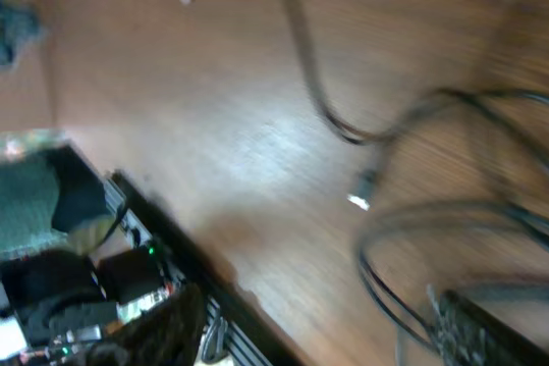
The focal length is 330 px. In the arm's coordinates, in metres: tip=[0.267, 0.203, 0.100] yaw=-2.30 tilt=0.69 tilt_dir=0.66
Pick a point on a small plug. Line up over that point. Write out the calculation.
Small plug: at (361, 195)
Where the gripper would land: (457, 197)
Offset right in the image ≈ -0.062 m
Offset up in the image ≈ -0.013 m
Image right, in the arm's axes = (cos(yaw), sin(yaw)) = (cos(-2.30), sin(-2.30)) = (-0.666, -0.746)
Image up, in the arm's axes = (-sin(yaw), cos(yaw)) = (0.746, -0.666)
Move = offset right × image right + offset up × image up = -0.062 × (-0.666, -0.746) + (-0.013) × (0.746, -0.666) = (0.032, 0.055) m
Target = tip + move = (0.267, 0.203) + (0.032, 0.055) = (0.299, 0.258) m
Distance to move = √(0.032² + 0.055²) = 0.064 m
Already lined up (within 0.02 m)? 0.064 ≥ 0.02, so no
